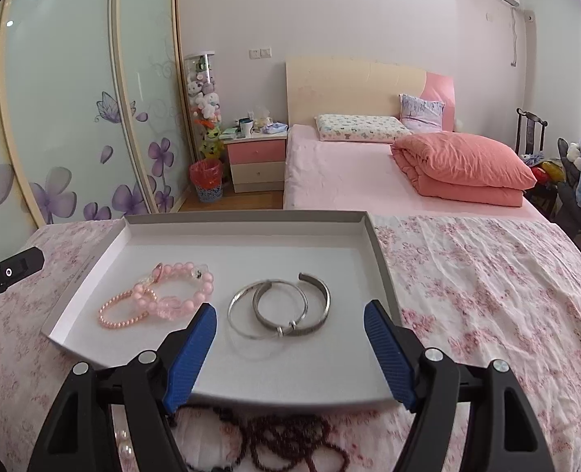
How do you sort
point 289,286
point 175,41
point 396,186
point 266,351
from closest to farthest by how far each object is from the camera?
point 266,351 → point 289,286 → point 396,186 → point 175,41

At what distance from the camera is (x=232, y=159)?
180.0 cm

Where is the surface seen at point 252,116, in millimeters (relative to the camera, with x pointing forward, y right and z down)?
(1895, -310, -980)

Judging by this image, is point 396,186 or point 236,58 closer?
point 396,186

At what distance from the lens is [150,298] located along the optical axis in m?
0.21

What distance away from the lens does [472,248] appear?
10.31 inches

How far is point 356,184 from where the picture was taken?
1065 mm

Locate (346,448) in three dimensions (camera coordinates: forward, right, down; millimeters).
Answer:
(116, 36, 136)

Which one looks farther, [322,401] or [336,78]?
[336,78]

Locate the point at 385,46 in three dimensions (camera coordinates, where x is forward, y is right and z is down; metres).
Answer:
(1.505, 0.766, -1.534)

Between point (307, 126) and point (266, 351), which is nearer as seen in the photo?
point (266, 351)

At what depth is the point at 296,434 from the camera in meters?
0.12

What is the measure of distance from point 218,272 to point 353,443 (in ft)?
0.66

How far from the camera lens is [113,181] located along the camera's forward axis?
3.576ft

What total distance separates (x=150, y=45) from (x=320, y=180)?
5.000ft

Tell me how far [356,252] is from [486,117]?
104.85 inches

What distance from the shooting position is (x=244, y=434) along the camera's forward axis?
126 mm

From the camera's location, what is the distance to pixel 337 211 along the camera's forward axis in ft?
0.91

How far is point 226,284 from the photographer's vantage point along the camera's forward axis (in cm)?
23.8

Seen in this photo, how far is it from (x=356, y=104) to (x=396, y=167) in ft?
2.92

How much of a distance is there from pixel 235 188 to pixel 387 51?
1718mm

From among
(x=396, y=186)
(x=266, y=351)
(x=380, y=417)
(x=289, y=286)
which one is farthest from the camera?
(x=396, y=186)

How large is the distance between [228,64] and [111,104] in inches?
41.85
